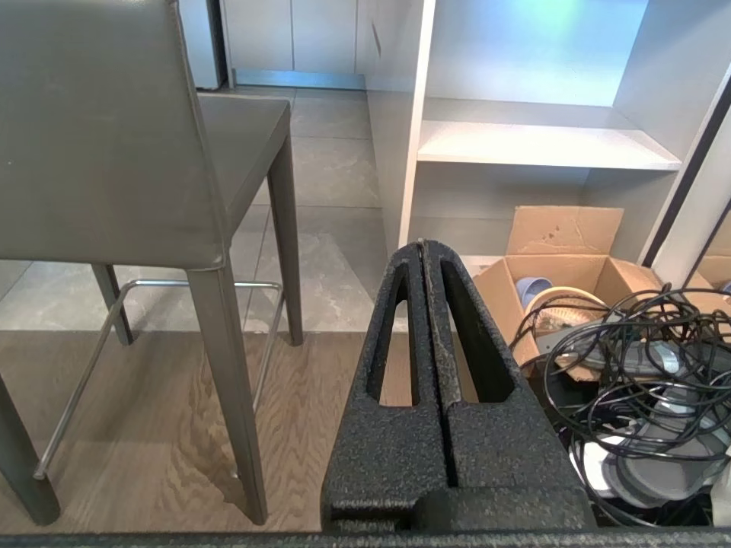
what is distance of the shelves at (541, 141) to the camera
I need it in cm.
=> 102.1 cm.
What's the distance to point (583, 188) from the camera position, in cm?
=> 136.4 cm.
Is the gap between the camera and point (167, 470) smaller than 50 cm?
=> No.
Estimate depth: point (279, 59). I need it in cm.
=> 250.2 cm.
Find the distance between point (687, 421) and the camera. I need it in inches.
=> 25.1 in.
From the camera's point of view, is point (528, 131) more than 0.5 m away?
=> Yes.
